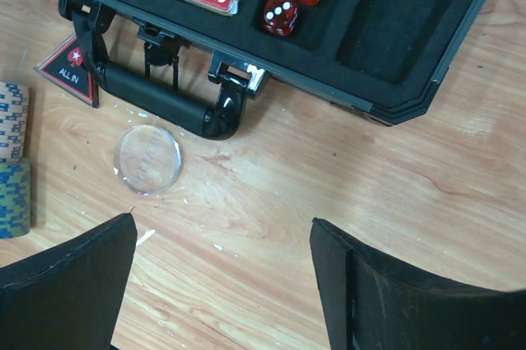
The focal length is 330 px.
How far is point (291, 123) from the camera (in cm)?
24.4
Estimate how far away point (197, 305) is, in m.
0.282
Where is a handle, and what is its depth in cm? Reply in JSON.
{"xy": [155, 84], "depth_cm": 24.5}
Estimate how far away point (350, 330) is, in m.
0.096
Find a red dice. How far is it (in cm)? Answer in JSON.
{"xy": [279, 14], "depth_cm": 19.2}
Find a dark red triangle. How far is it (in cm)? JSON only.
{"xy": [71, 68], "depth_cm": 27.9}
